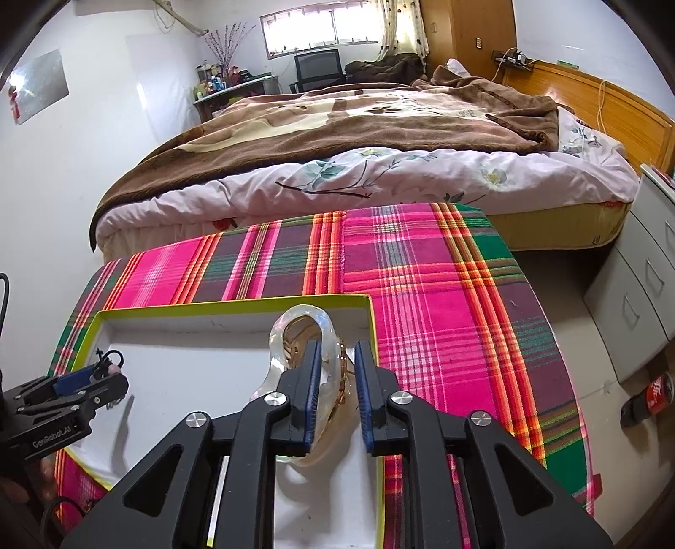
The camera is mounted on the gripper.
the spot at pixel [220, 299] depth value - 22cm
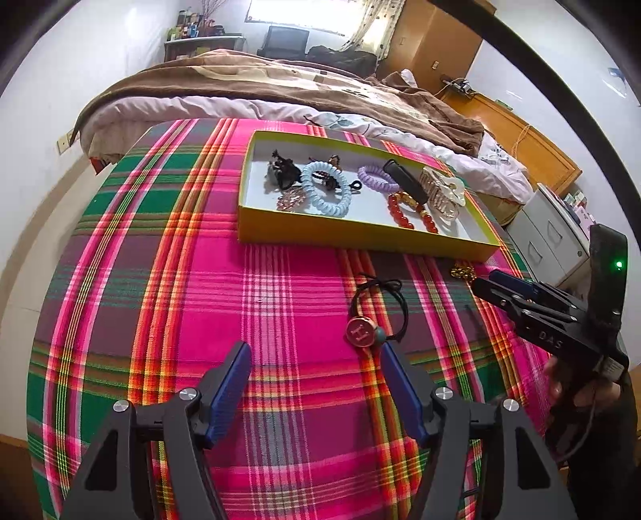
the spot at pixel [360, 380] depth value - 14cm
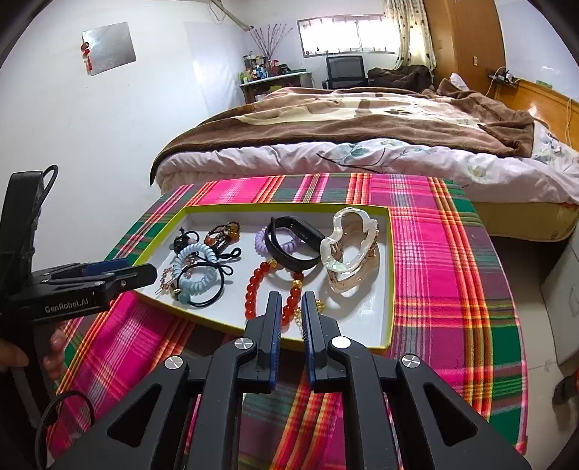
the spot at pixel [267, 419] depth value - 12cm
